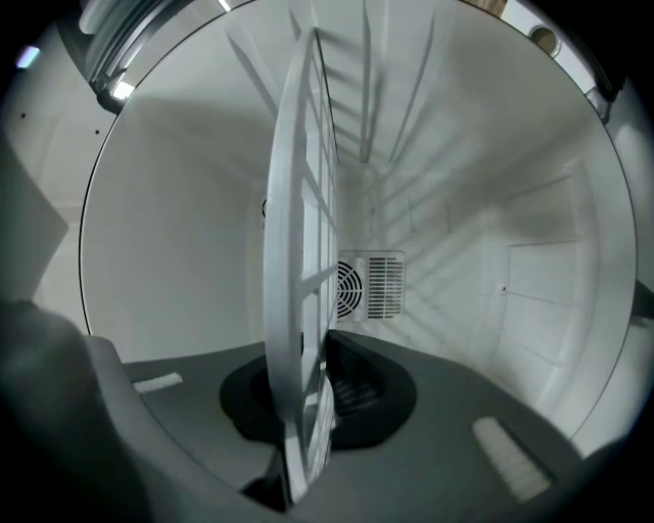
[request] What is the depth value of the spot at pixel (383, 323)?
[reply] 20.8 centimeters.
[request] How far from the camera would you say the spot at pixel (420, 130) is?
[reply] 11.8 centimeters.
[request] Estimate the camera's range to the spot at pixel (262, 149).
[reply] 15.8 centimeters.
[request] Let me check the distance from the spot at pixel (417, 290) to the spot at pixel (383, 323).
[reply] 6.8 centimeters.
[request] what is distance of the spot at pixel (205, 347) to the camera
[reply] 14.1 centimeters.
